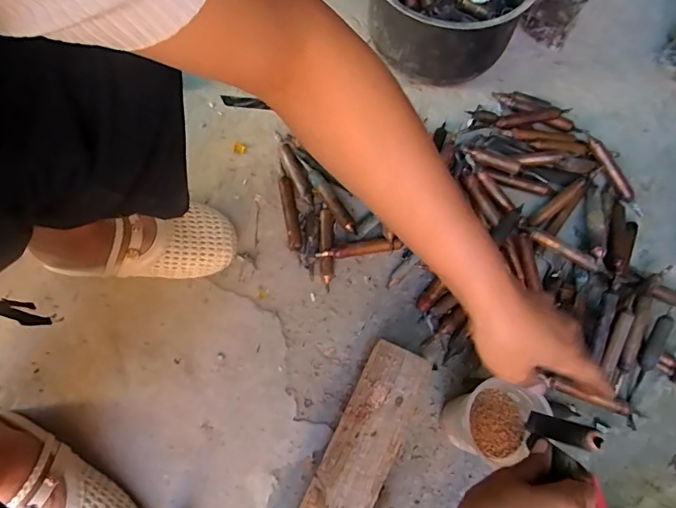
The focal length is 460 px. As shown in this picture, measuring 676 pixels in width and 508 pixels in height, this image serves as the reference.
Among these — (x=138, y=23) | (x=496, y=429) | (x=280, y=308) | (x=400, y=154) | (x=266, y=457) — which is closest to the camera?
(x=138, y=23)

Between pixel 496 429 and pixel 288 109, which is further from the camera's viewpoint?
pixel 496 429

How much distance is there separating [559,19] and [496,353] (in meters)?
0.60

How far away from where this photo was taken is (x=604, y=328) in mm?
574

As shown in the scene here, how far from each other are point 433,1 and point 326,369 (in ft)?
1.77

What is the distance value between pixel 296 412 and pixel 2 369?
0.36 m

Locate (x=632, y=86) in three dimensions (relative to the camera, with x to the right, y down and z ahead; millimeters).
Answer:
(456, -258, 715)

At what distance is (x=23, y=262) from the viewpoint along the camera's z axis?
0.58 metres

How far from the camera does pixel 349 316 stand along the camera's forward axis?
61.0 cm

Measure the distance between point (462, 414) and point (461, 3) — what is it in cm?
56.4

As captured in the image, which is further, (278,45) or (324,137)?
(324,137)

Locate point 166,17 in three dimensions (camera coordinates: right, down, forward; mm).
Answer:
(-75, -104, 204)

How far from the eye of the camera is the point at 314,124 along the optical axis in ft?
0.97

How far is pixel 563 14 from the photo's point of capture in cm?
69.5

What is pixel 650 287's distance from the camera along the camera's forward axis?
587mm

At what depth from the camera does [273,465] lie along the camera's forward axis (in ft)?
1.79

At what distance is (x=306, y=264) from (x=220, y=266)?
0.375ft

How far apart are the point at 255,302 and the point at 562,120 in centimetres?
51.4

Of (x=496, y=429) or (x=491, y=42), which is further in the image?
(x=491, y=42)

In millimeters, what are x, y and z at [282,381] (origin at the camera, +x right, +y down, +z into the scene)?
(-69, 158, 574)

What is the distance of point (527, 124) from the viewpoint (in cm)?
66.9

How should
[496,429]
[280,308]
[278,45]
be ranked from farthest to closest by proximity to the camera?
[280,308], [496,429], [278,45]

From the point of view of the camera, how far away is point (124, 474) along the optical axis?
0.53m
